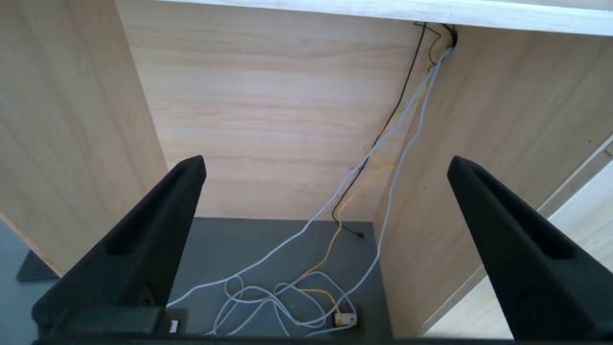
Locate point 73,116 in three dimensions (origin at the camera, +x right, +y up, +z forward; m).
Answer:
(-0.406, 0.116, 0.564)

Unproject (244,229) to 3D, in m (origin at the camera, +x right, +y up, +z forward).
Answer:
(-0.227, -0.174, 1.194)

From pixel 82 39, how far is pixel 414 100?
2.425ft

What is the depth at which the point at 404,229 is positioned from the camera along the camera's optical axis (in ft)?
3.13

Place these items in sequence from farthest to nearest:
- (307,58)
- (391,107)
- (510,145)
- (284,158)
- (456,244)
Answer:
(284,158) > (391,107) > (307,58) > (456,244) > (510,145)

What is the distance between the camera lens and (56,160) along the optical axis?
0.53 metres

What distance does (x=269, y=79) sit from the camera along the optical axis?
818 millimetres

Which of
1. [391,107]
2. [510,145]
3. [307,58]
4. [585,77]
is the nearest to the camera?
[585,77]

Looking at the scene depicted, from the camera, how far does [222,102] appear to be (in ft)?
2.83

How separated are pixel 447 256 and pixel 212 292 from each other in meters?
0.73

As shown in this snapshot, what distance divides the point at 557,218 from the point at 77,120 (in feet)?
2.61

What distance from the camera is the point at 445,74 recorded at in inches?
29.55

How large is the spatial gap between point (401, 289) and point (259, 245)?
49.9 cm

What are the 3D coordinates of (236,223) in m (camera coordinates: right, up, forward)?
(-0.261, -0.154, 1.206)

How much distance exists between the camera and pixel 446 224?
2.392 ft

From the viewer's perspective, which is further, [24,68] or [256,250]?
[256,250]

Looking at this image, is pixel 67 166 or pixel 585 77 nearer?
pixel 585 77

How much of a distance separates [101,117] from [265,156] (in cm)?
46.1

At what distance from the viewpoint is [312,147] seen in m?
0.98

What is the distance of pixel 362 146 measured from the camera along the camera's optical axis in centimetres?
98.3

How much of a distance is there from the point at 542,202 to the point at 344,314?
0.71 metres

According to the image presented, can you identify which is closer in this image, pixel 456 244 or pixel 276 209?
pixel 456 244

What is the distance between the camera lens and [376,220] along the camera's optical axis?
3.934ft
